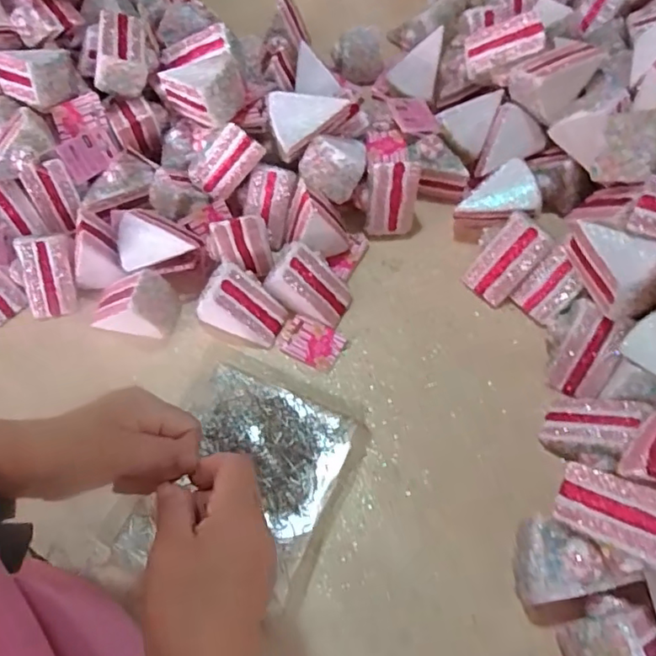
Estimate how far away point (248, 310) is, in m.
0.583
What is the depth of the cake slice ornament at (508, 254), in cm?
61.3
